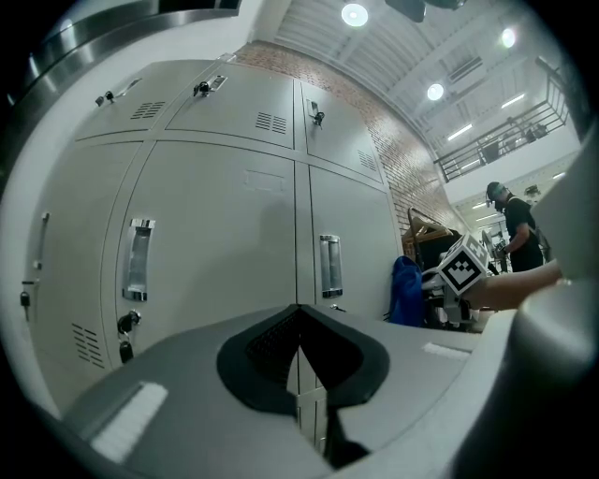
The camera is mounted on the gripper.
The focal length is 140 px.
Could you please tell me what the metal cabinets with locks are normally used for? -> They are normally used for storing belongings securely.
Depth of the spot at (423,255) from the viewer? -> About 85.4 cm from the camera.
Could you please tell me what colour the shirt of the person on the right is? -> Black
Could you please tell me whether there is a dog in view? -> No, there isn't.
